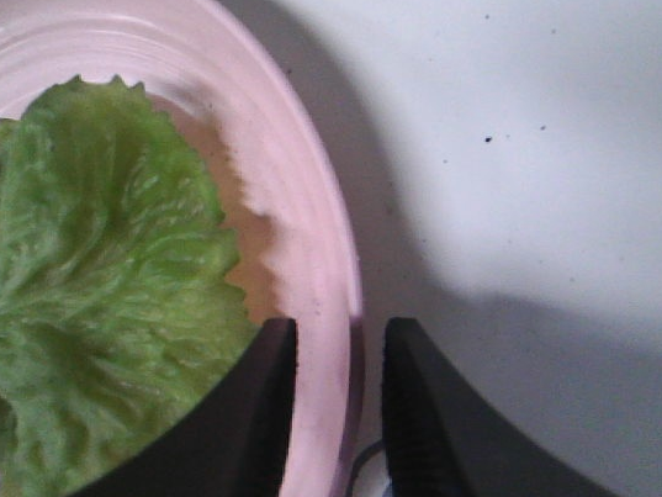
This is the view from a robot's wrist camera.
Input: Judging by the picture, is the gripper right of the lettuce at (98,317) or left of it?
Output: Right.
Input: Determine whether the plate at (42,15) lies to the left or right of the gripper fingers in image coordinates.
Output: Left.
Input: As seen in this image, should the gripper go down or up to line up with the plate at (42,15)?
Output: Up.
